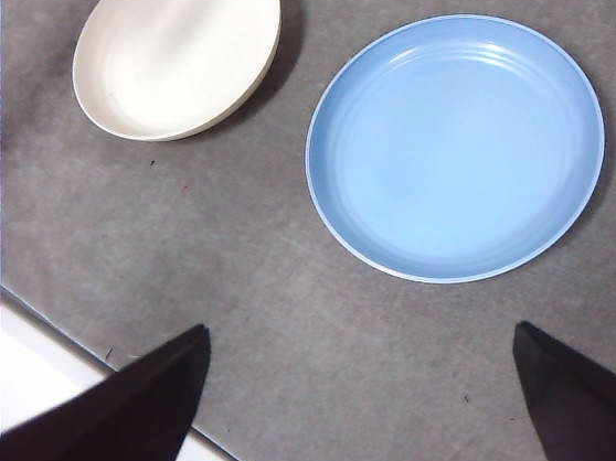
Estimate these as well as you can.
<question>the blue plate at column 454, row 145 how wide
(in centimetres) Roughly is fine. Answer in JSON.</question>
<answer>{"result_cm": 20}</answer>
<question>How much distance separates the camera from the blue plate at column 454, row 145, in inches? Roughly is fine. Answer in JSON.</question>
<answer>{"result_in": 14}</answer>
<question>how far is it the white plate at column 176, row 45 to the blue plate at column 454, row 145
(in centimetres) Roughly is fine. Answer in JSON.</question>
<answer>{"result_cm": 27}</answer>
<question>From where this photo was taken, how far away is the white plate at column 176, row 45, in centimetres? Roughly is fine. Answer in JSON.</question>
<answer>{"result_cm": 45}</answer>
